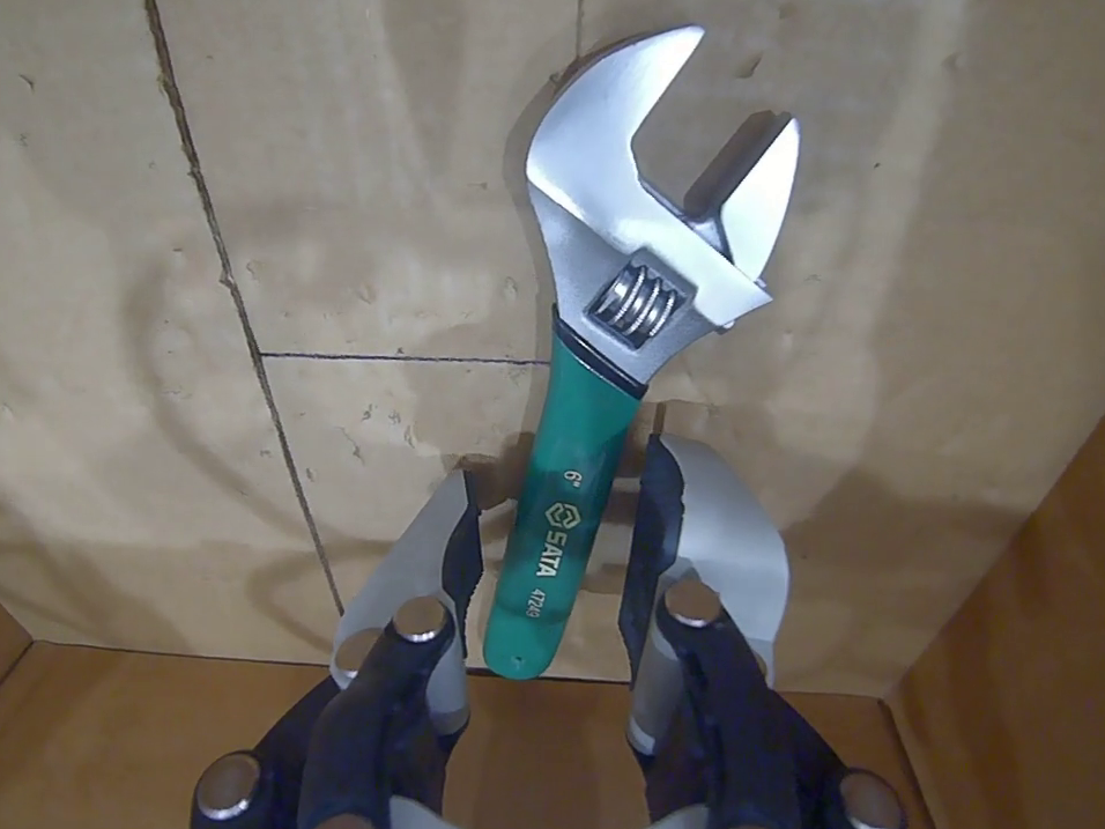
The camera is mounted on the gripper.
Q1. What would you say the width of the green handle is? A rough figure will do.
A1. 2 centimetres

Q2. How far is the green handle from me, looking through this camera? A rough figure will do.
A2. 12 centimetres

